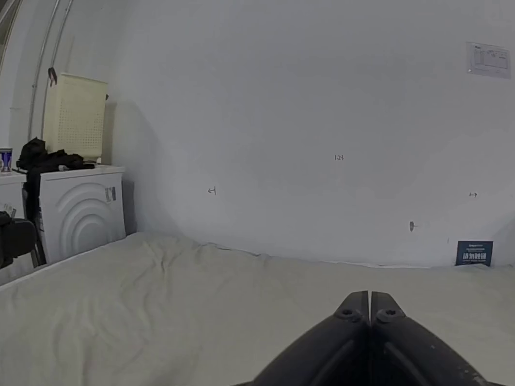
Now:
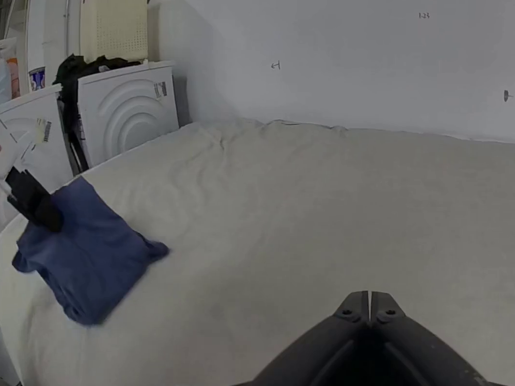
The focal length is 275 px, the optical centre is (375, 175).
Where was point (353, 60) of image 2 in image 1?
[278, 194]
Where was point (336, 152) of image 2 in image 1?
[256, 287]
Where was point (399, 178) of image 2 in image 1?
[302, 317]
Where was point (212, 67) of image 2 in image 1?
[157, 180]
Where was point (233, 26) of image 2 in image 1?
[178, 146]
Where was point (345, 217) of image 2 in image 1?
[254, 353]
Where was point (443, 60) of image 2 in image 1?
[355, 197]
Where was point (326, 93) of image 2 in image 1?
[254, 221]
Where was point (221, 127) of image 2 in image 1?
[162, 243]
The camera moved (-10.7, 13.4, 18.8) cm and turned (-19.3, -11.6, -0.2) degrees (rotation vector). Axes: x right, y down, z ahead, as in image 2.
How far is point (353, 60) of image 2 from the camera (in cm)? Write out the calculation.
Same point in image 1: (278, 194)
Lens distortion: too large to triangulate
Depth by eye ≈ 105.2 cm
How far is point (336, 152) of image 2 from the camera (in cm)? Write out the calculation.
Same point in image 1: (256, 287)
Lens distortion: too large to triangulate
Depth by eye ≈ 78.2 cm
